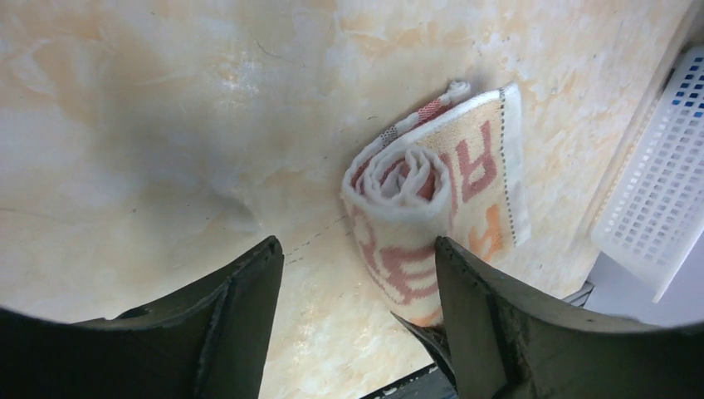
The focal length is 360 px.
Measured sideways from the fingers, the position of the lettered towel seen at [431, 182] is 3.4 cm right.
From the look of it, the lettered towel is 16.6 cm from the camera.
